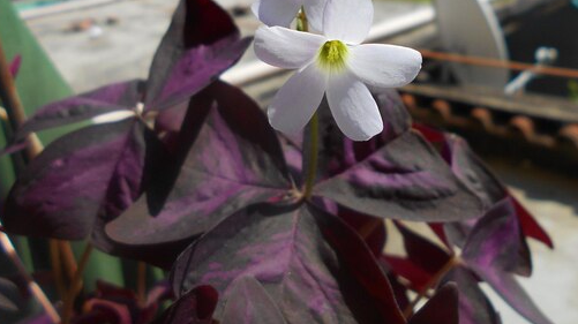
In this photo, of the purple leaf at (212, 174) and the flower cluster, the more distant one is the purple leaf.
Straight-line distance, the purple leaf at (212, 174) to the white flower at (335, 67): 0.049 meters.
